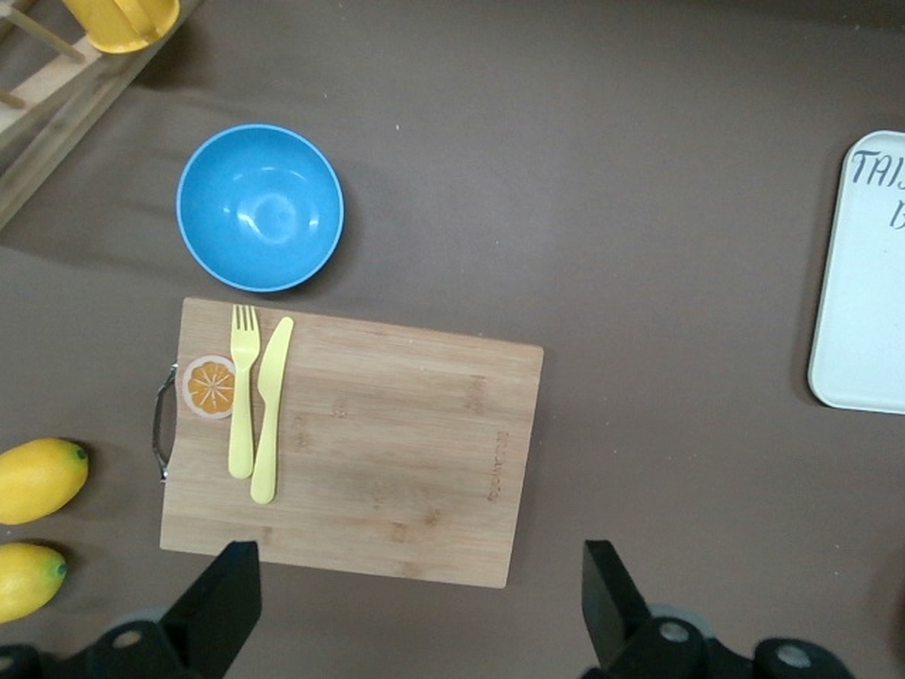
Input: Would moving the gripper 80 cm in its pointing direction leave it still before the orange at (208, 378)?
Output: No.
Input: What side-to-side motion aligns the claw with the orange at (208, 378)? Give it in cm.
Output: Close to 21.5 cm left.
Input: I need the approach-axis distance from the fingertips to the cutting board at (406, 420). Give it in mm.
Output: Still 344 mm.
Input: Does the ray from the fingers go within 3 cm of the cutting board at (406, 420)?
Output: No.
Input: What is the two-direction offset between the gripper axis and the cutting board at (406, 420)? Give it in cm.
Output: Go 3.7 cm left and 3.8 cm down.
